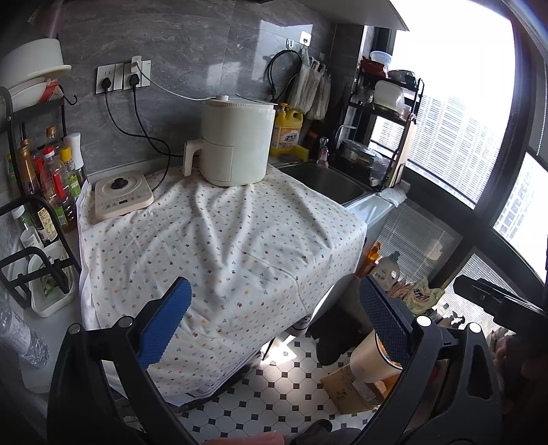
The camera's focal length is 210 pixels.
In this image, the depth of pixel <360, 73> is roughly 76cm.
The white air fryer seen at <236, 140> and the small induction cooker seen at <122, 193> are 35cm apart.
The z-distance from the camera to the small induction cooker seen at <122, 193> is 46cm.
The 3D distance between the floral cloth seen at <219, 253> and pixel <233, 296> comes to 10cm.
